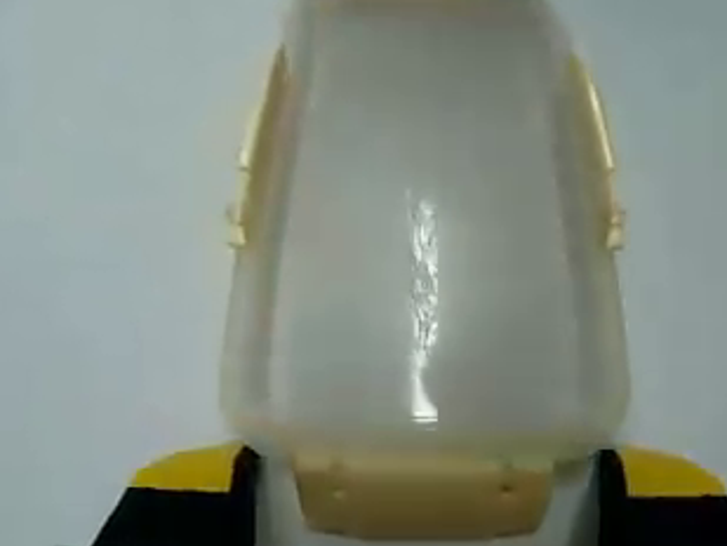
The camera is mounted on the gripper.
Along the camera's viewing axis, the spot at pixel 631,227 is 0.143 meters out.
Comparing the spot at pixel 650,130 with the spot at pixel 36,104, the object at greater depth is the spot at pixel 36,104.
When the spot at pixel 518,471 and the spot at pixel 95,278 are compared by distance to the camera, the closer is the spot at pixel 518,471.
